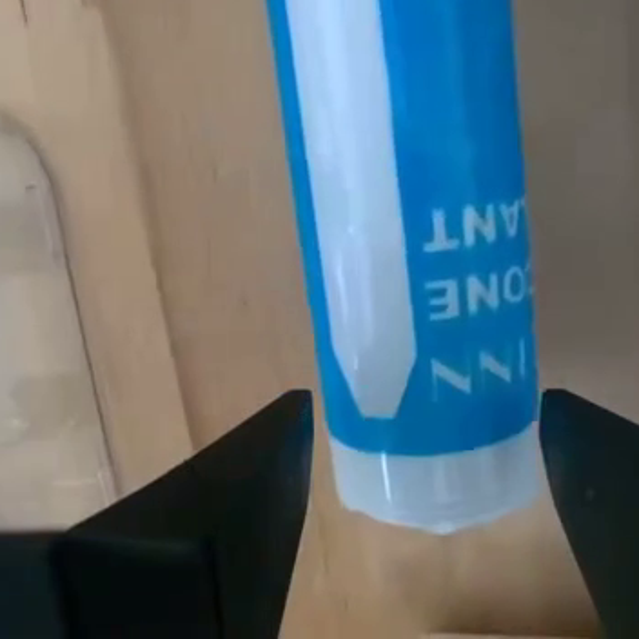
Looking at the image, how far left or right of the fingertips is the slim blue-and-white silicone tube at x=394, y=51? Use centimeters. Return JSON. Use signs: + is right. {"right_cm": -0.7}
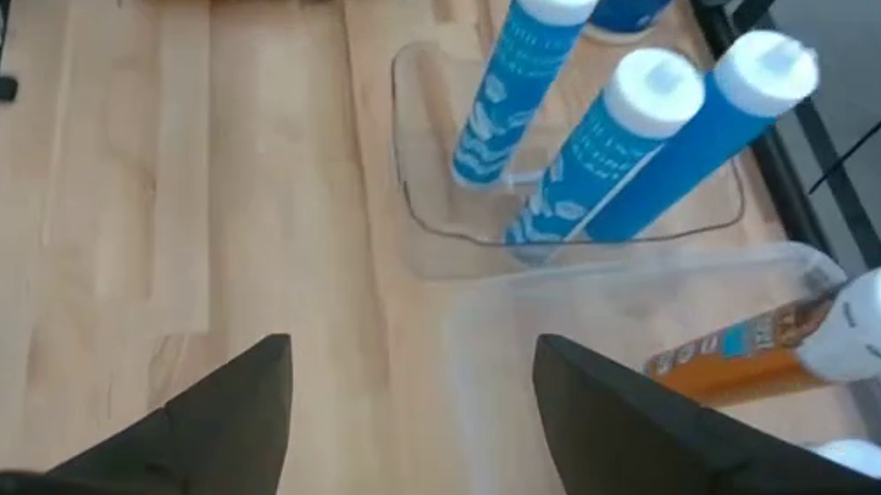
Looking at the image, how far left or right of the fingertips is the orange-and-white sealant tube at x=846, y=336? Use centimeters. Return JSON. Use signs: + is right. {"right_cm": 22.2}
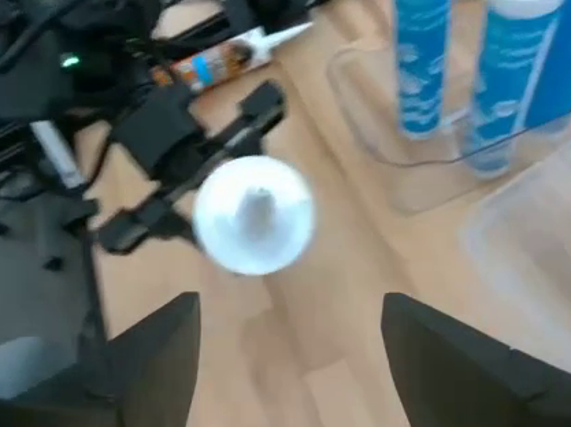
Looking at the image, how far left or right of the fingertips is the blue tube at x=414, y=115? Use centimeters. Return JSON. Use signs: + is right. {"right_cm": 16.1}
